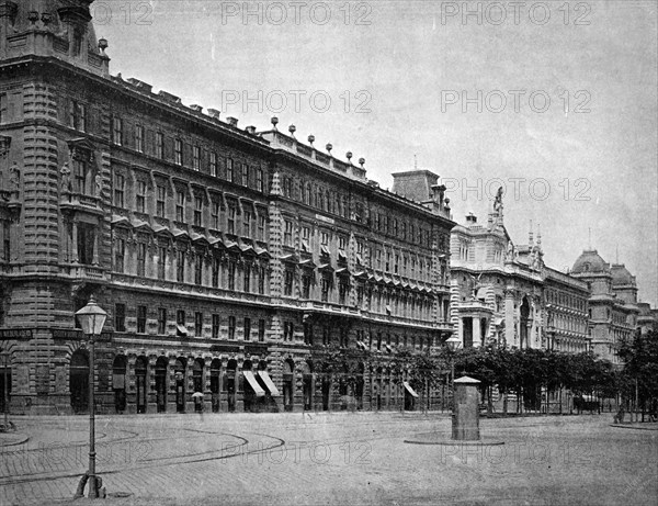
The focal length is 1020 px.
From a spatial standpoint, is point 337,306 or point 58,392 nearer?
point 58,392

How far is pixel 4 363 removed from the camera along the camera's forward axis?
46.2m

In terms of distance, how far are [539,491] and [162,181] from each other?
40.9m

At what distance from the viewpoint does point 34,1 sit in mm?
50812

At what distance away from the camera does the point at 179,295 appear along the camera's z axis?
2350 inches

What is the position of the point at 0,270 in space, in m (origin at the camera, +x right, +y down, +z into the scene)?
(-15.77, 0.84, 49.16)

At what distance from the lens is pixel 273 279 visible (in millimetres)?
70250

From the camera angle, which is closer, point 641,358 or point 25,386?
point 25,386

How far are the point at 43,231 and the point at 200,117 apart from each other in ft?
50.9

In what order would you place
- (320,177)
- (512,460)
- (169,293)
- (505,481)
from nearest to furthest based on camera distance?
(505,481), (512,460), (169,293), (320,177)

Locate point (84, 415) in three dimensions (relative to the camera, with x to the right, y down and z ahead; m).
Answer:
(-11.88, 7.90, 49.84)

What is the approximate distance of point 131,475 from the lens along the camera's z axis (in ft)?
78.5

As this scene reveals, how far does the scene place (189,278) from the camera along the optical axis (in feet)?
201

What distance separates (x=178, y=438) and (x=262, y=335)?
1306 inches

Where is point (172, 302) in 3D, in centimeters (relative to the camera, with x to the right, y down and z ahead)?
(-909, 287, 5953)

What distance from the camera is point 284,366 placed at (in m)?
70.8

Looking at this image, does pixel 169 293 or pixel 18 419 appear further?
pixel 169 293

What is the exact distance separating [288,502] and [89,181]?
3615 cm

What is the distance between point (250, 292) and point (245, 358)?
4359 mm

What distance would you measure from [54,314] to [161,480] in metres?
28.4

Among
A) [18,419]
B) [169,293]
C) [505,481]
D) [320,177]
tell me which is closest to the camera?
[505,481]

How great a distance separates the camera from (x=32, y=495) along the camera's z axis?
20.1 meters

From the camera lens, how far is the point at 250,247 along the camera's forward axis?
221 feet
